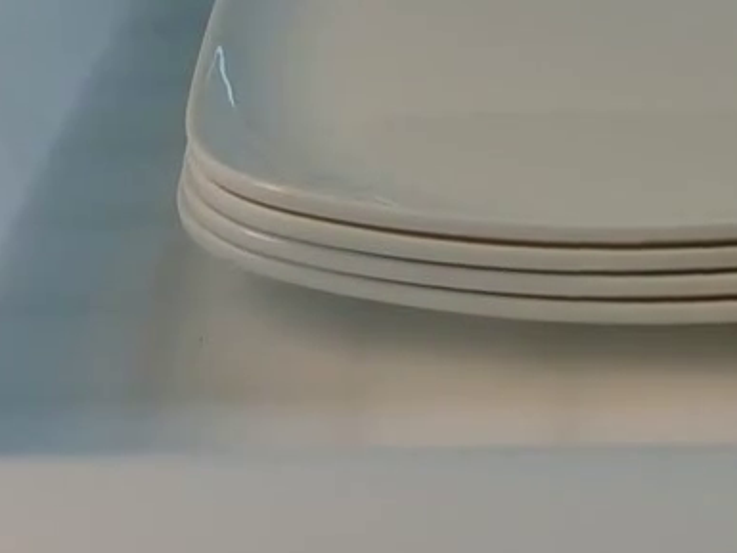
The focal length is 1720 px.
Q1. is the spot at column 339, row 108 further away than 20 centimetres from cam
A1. Yes.

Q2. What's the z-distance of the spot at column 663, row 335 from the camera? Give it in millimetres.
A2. Roughly 401 millimetres.

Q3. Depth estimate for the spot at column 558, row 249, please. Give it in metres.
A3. Roughly 0.371 metres.

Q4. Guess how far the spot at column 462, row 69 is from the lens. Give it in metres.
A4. Roughly 0.465 metres.

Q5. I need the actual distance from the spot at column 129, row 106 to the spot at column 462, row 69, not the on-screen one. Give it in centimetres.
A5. Roughly 11.2 centimetres.

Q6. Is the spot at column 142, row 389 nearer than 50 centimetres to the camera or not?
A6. Yes.

